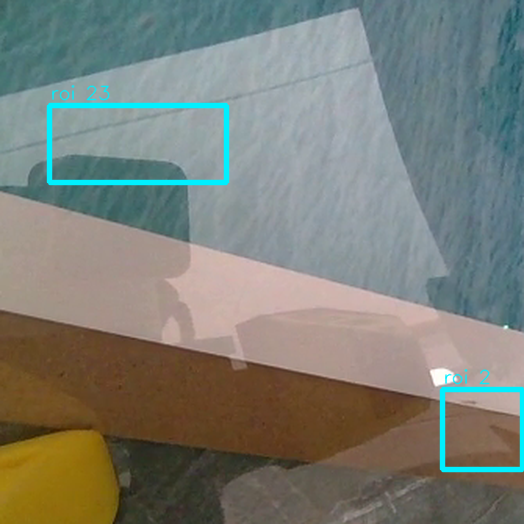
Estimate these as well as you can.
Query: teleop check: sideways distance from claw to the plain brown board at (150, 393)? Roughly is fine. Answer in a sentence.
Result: For the fingers to line up with the plain brown board at (150, 393), the hand should shift 29 mm to the left.
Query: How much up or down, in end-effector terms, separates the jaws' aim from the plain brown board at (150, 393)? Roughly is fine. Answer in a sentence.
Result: In the wrist camera image, the vertical offset of the plain brown board at (150, 393) from the gripper's pointing line is 9 mm up.
